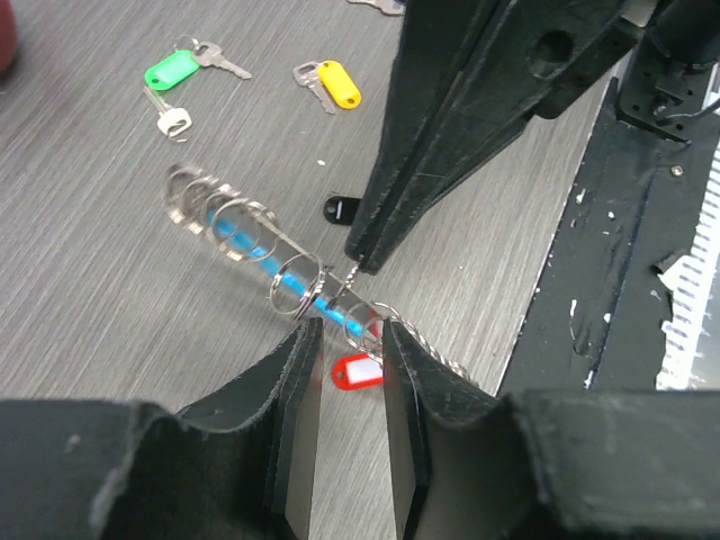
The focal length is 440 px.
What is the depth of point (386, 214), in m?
0.13
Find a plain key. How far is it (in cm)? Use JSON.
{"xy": [208, 55], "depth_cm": 36.1}
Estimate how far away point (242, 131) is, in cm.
34.7
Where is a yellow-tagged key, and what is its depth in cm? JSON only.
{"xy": [333, 75], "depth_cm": 36.2}
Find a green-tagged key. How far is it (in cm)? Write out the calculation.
Location: (178, 66)
Edge pixels: (148, 86), (191, 57)
Size in the image = √((191 - 148)² + (86 - 57)²) = 52 px
Real size ≈ 4.3 cm
Distance from the camera = focal length × real size / size in the image = 440 × 4.3 / 52 = 36.4 cm
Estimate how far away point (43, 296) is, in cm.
29.9
